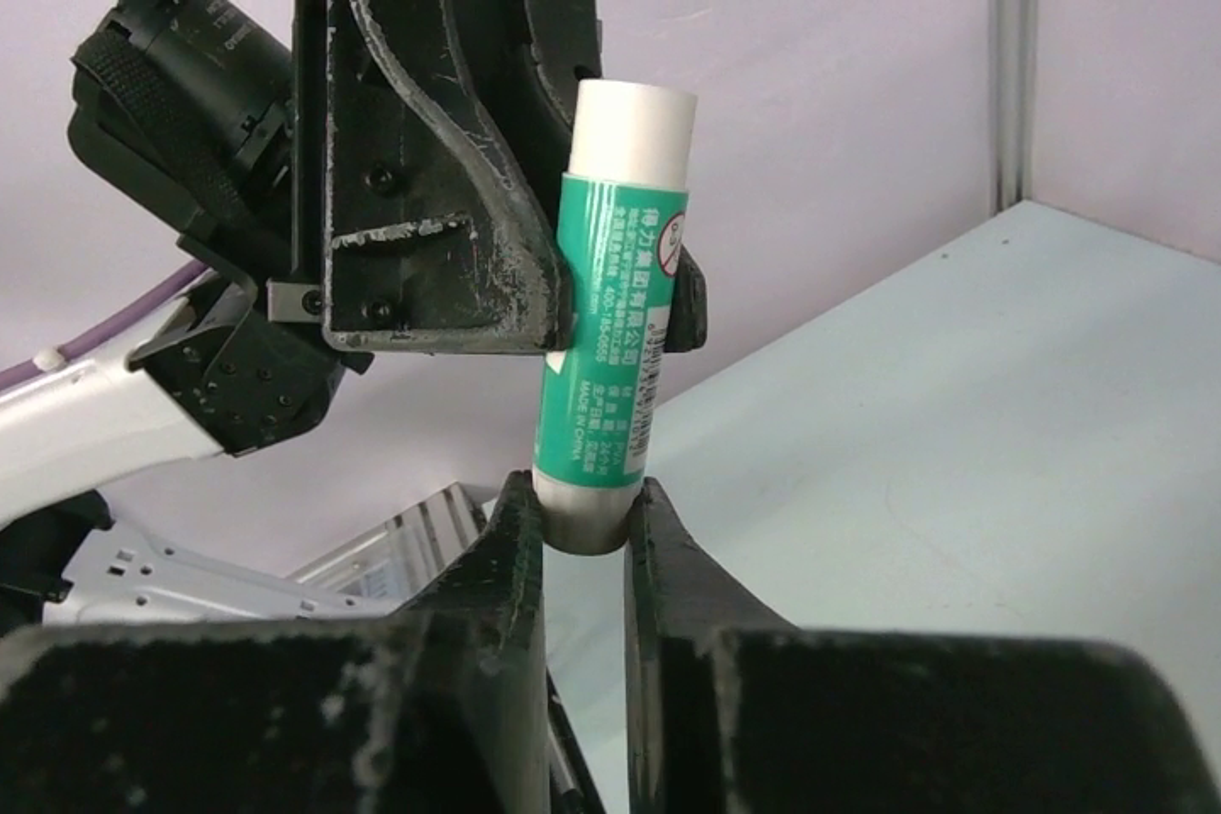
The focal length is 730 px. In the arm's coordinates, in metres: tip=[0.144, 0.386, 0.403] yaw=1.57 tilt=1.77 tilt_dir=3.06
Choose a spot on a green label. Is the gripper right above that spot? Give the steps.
Green label: pixel (619, 224)
Going straight down, the gripper lands at: (589, 493)
Offset right in the image: about 0.027 m
Offset up in the image: about -0.009 m (as if seen from straight overhead; perspective puts the point's pixel above the landing spot)
Image right, in the arm's axes = (cos(yaw), sin(yaw)) = (cos(1.57), sin(1.57)) = (0.001, 1.000)
Image up, in the arm's axes = (-sin(yaw), cos(yaw)) = (-1.000, 0.001)
Move = offset right * image right + offset up * image up = 0.027 * (0.001, 1.000) + (-0.009) * (-1.000, 0.001) = (0.009, 0.027) m
New position = tip + move = (0.144, 0.386) + (0.009, 0.027) = (0.153, 0.413) m
Length of the move = sqrt(0.009^2 + 0.027^2) = 0.028 m
Lined up (within 0.02 m)? 0.028 >= 0.02, so no
